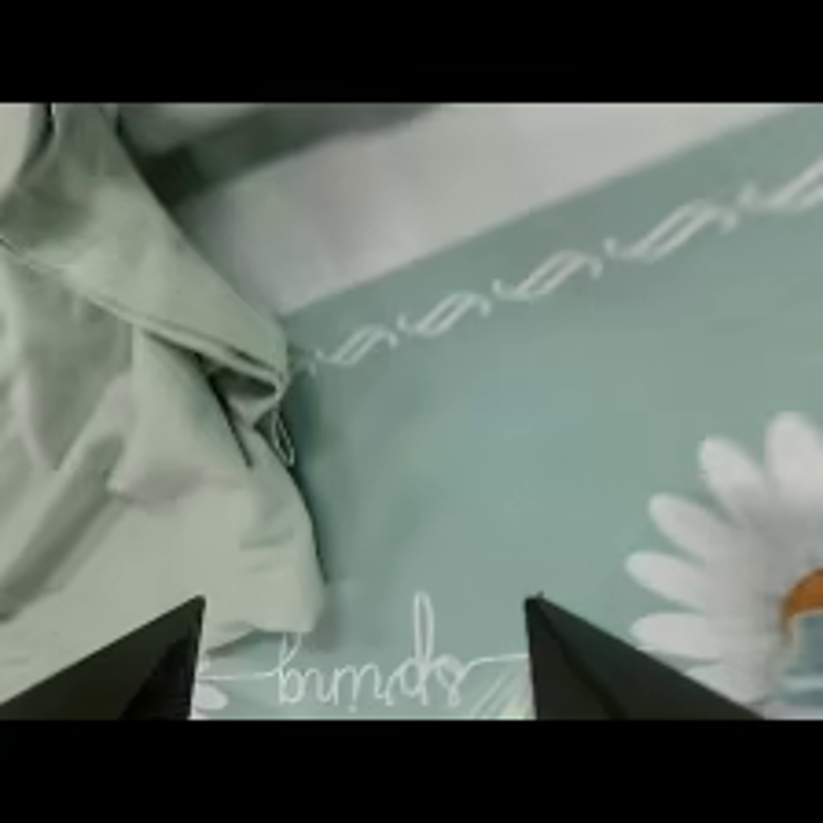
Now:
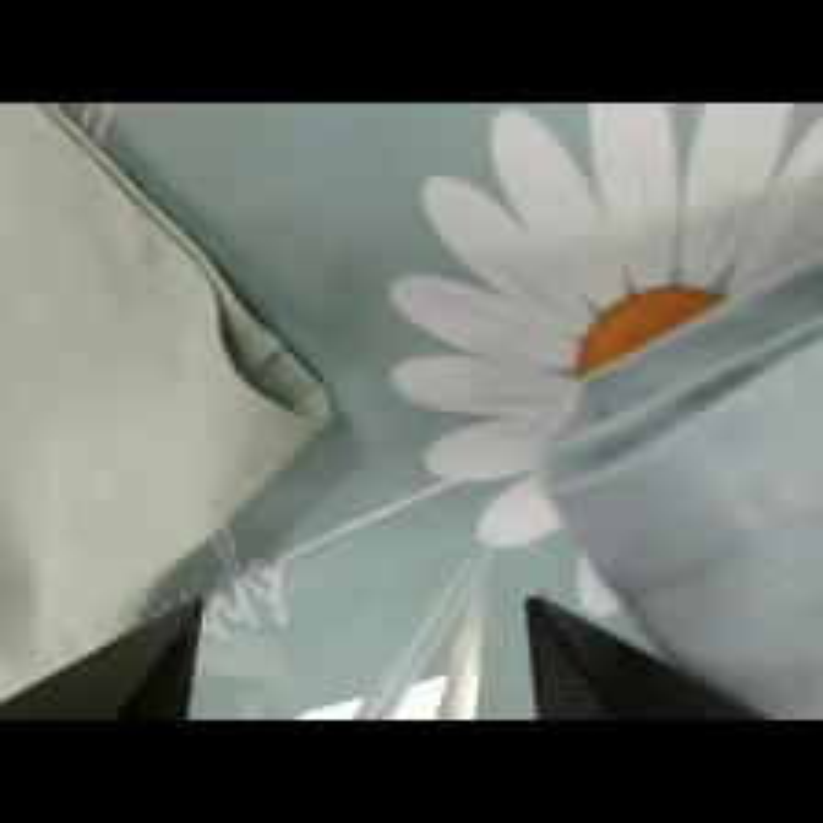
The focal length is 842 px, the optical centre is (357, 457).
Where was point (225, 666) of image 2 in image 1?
hidden
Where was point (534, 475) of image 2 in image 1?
[718, 667]
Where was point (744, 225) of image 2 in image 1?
out of view
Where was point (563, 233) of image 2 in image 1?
[808, 504]
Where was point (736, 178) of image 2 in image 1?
out of view
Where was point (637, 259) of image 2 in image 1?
out of view
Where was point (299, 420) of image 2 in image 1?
moved
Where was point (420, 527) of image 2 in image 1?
hidden
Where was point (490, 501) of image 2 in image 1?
hidden
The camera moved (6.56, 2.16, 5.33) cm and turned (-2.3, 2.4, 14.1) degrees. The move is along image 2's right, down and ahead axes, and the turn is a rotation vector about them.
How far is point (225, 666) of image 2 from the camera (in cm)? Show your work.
Same point in image 1: hidden, so can't triangulate
Estimated depth ≈ 30.1 cm
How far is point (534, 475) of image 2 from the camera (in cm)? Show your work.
Same point in image 1: (718, 667)
Lens distortion: small
Corrected for the turn = (718, 667) rotated by (2.3, -2.4, -14.1) degrees = (710, 541)
Parallax in x = 710 − 534 = 176 px
Pixels from centre = 710 − 357 = 353 px
Depth = (focal length × move right − pixels from centre × move ahead) / parallax = (842 × 6.56 − 353 × 5.33) / 176 = (5523.52 − 1881.49) / 176 = 3642.03 / 176 = 20.7 cm
